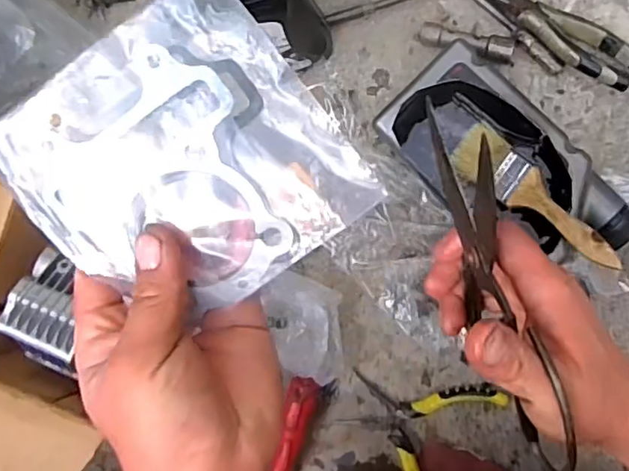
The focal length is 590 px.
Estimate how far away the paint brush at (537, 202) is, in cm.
49.5
